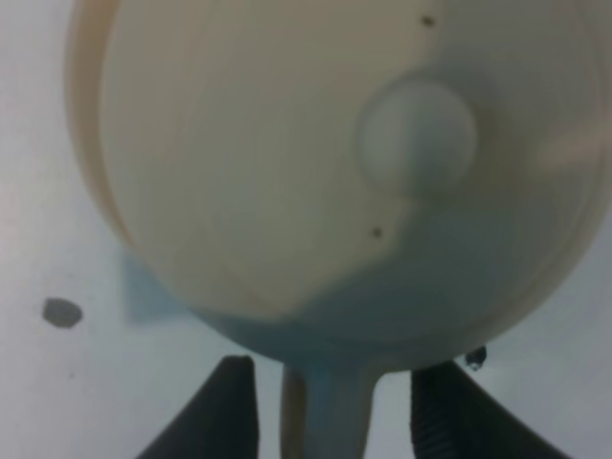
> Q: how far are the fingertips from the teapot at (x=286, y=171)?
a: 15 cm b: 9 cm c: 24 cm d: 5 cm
d
